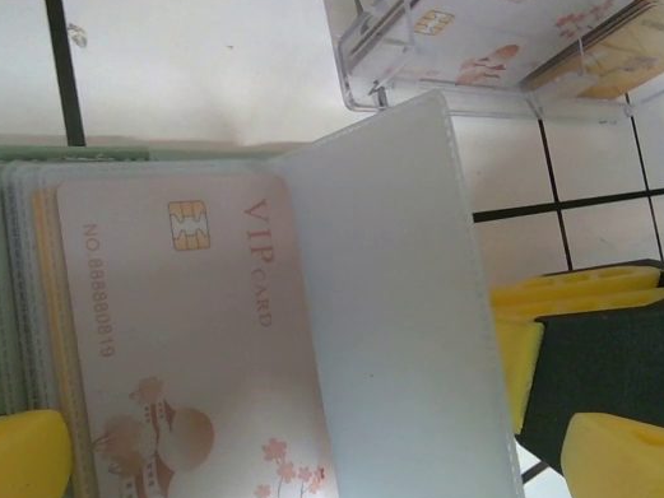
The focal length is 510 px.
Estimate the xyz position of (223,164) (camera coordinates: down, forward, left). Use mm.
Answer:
(-21, 127, 27)

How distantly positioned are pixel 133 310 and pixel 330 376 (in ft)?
0.163

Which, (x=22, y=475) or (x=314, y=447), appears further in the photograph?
(x=314, y=447)

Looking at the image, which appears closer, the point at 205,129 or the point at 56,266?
the point at 56,266

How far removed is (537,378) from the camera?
0.441ft

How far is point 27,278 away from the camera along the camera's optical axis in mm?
93

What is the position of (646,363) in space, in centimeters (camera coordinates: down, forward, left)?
(2.7, 12.2, -7.5)

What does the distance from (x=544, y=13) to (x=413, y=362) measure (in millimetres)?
121

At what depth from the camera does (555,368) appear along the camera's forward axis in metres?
0.132

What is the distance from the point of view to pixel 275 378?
119mm

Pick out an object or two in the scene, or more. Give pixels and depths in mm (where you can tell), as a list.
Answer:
- frosted sleeve page (402, 326): 106 mm
- pink VIP credit card (198, 364): 107 mm
- clear plastic tray (407, 51)

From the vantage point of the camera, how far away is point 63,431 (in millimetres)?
90

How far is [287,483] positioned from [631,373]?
0.087 meters

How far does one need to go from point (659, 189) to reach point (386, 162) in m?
0.269

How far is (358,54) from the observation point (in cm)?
15.6

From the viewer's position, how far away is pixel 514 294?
0.554 ft

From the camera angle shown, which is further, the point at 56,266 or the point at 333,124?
the point at 333,124

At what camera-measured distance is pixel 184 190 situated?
0.367 feet
